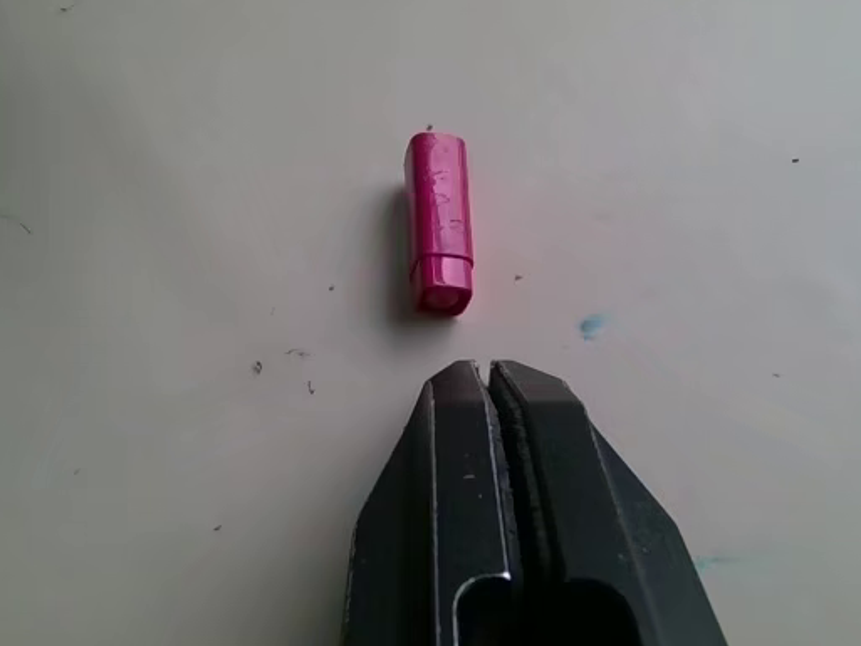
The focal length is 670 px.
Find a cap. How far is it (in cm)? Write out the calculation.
Location: (437, 218)
Endpoints: (435, 132), (444, 315)
Span in the image = √((444 - 435)² + (315 - 132)²) = 183 px
Physical span ≈ 3.2 cm
Distance from the camera = focal length · physical span / span in the image = 670 · 3.2 / 183 = 11.7 cm
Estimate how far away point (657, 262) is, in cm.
11.7
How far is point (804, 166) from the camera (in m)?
0.123
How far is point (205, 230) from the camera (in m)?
0.126
